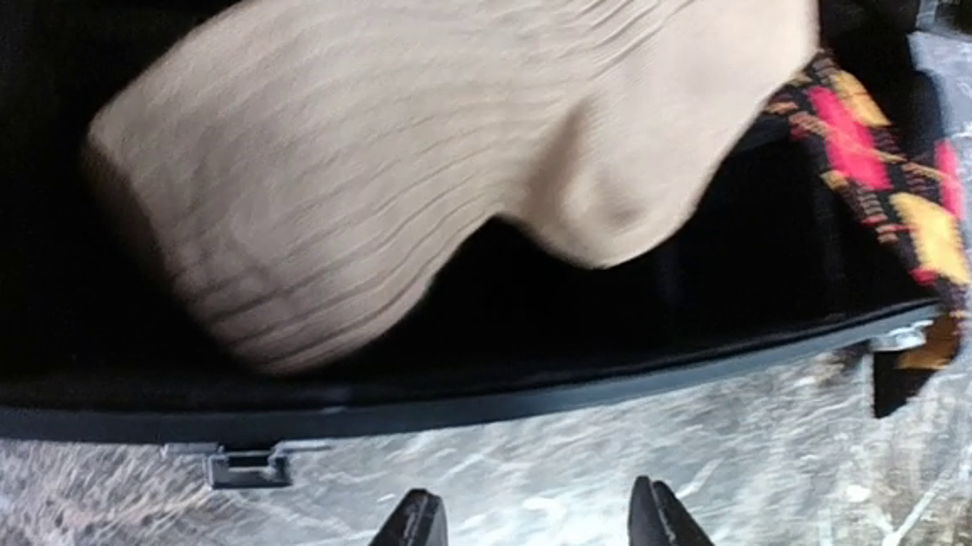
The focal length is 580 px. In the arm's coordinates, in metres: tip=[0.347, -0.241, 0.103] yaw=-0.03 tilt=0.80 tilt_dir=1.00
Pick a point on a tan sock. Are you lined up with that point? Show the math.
Tan sock: pixel (287, 155)
Going straight down, the gripper lands at: (397, 435)
Error right in the picture ≈ -0.042 m
Error up in the picture ≈ 0.063 m
Picture right, in the arm's axes = (cos(yaw), sin(yaw)) = (cos(-0.03), sin(-0.03)) = (1.000, -0.030)
Picture up, in the arm's axes = (-sin(yaw), cos(yaw)) = (0.030, 1.000)
Move = error right × picture right + error up × picture up = -0.042 × (1.000, -0.030) + 0.063 × (0.030, 1.000) = (-0.040, 0.064) m
Target = tip + move = (0.347, -0.241) + (-0.040, 0.064) = (0.307, -0.177) m
Distance to move = √((-0.040)² + 0.064²) = 0.075 m
Lined up (within 0.02 m)? 0.075 ≥ 0.02, so no
